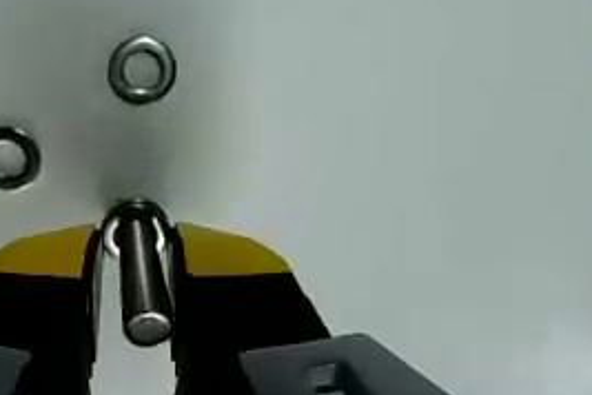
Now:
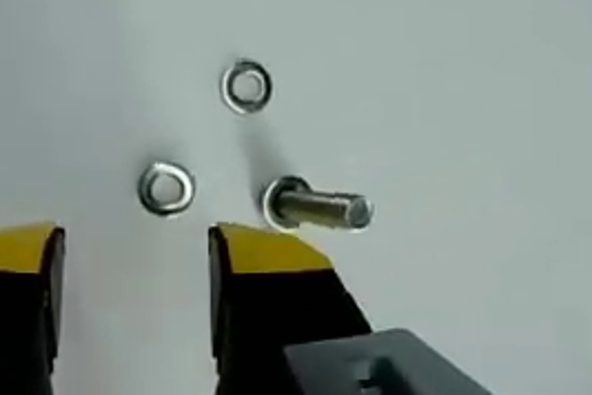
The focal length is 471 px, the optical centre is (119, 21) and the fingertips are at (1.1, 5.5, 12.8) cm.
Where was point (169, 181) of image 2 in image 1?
[11, 152]
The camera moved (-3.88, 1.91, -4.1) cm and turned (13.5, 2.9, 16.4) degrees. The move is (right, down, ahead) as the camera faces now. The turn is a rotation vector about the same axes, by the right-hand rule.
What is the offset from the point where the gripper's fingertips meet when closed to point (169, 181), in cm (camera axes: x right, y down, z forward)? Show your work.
Match in image 1: (11, 152)
Lens distortion: small
Without the rotation = (11, 152) rotated by (-13.5, -2.9, -16.4) degrees = (36, 317)
Parallax in y = 317 - 181 = 136 px
Pixels from centre = 317 - 21 = 296 px
Depth = (focal length * move down - pixels from centre * move ahead) / parallax = (471 * 1.91 - 296 * (-4.1)) / 136 = (899.61 - (-1213.6)) / 136 = 2113.21 / 136 = 15.5 cm
Right of the camera: about 1.7 cm
Down from the camera: about 5.5 cm
From the fingertips = (right, down, depth) - fingertips = (1.7, 5.5, 15.5) - (1.1, 5.5, 12.8) = (0.6, 0.0, 2.7) cm
Would closing now pinch that exact spot? no
